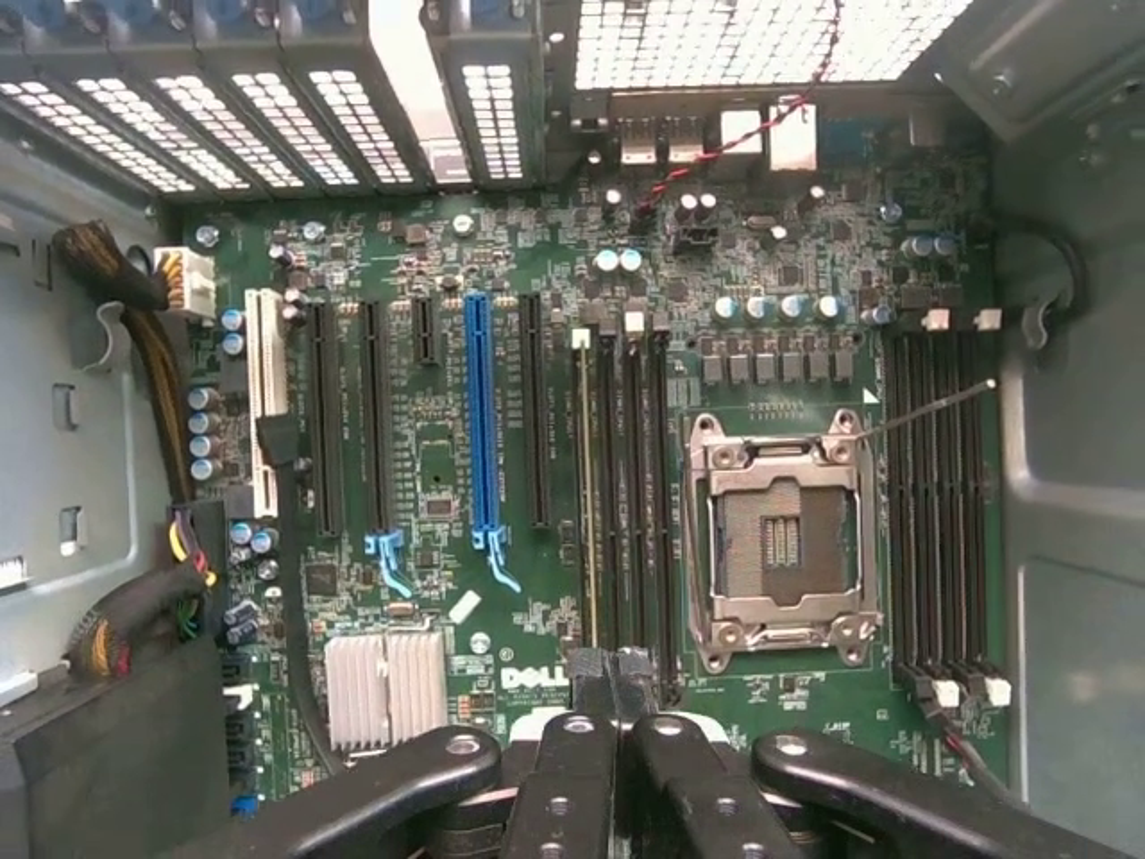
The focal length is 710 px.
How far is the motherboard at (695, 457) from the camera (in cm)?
27.9
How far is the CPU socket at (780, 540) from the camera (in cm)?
27.9
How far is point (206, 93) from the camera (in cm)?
18.8
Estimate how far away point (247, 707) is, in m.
0.27
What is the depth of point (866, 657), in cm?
28.2
